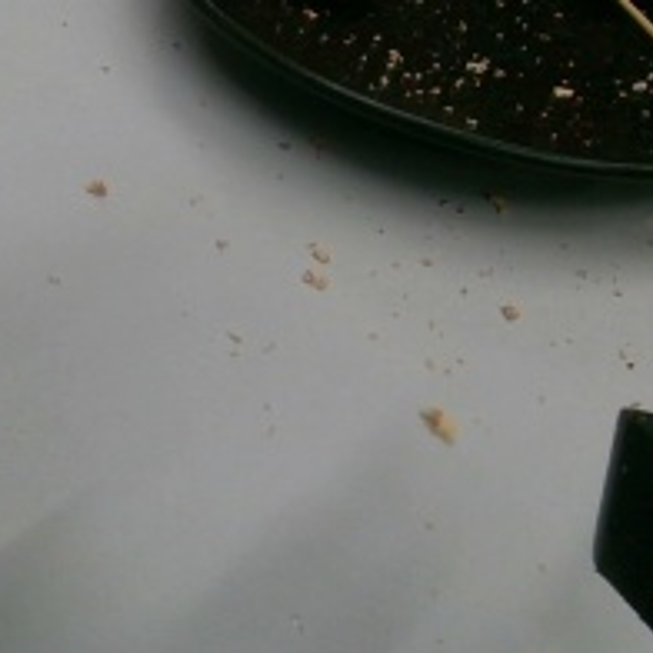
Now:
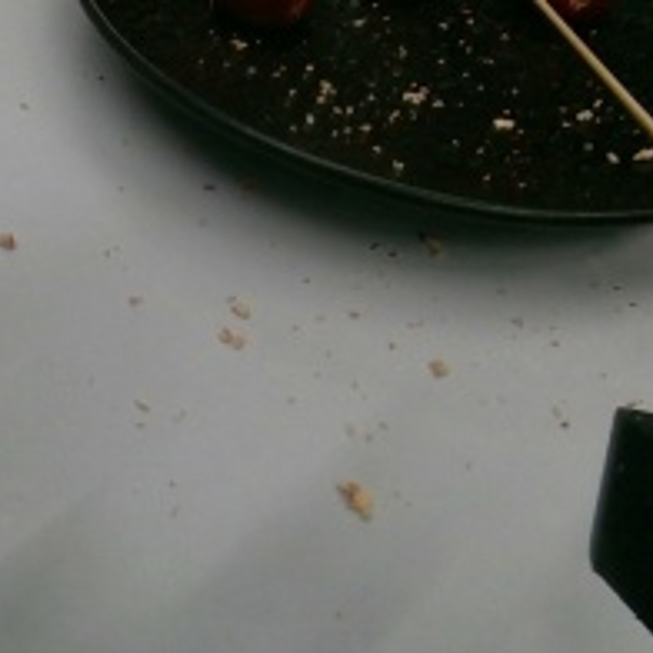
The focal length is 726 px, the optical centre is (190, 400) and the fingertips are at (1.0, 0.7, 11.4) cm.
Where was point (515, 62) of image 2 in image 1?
[570, 38]
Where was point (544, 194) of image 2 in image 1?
[609, 150]
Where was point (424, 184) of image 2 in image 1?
[495, 135]
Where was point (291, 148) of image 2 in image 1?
[372, 101]
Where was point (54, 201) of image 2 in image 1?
[140, 154]
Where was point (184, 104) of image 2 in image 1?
[266, 59]
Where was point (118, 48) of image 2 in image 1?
[199, 5]
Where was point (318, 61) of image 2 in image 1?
[384, 32]
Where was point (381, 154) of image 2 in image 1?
[452, 113]
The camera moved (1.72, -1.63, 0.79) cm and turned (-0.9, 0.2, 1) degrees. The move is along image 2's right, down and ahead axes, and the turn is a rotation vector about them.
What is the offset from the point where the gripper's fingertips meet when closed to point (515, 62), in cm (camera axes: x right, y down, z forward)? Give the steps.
In image 1: (570, 38)
Lens distortion: small
Corrected for the turn = (570, 38) rotated by (0.9, -0.2, -1) degrees = (563, 18)
Parallax in x = 563 − 515 = 48 px
Pixels from centre = 563 − 190 = 373 px
Depth = (focal length × move right − pixels from centre × move ahead) / parallax = (726 × 1.72 − 373 × 0.79) / 48 = (1248.72 − 294.67) / 48 = 954.05 / 48 = 19.9 cm
Right of the camera ≈ 9.0 cm
Down from the camera ≈ -9.4 cm
Offset = (right, down, depth) − fingertips = (9.0, -9.4, 19.9) − (1.0, 0.7, 11.4) = (8.0, -10.1, 8.5) cm
Between the fingers? no
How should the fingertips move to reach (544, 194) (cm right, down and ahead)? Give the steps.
In image 1: (609, 150)
Lens distortion: small
Corrected for the turn = (609, 150) rotated by (0.9, -0.2, -1) degrees = (603, 130)
Parallax in y = 130 − 194 = -64 px
Pixels from centre = 130 − 400 = -270 px
Depth = (focal length × move down − pixels from centre × move ahead) / parallax = (726 × (-1.63) − (-270) × 0.79) / (-64) = (-1183.38 − (-213.3)) / (-64) = -970.08 / (-64) = 15.2 cm
Right of the camera = (x − centre x) × depth / focal length = (544 − 190) × 15.2 / 726 = 7.4 cm
Down from the camera = (y − centre y) × depth / focal length = (194 − 400) × 15.2 / 726 = -4.3 cm
Offset = (right, down, depth) − fingertips = (7.4, -4.3, 15.2) − (1.0, 0.7, 11.4) = (6.4, -5.0, 3.8) cm
Between the fingers? no
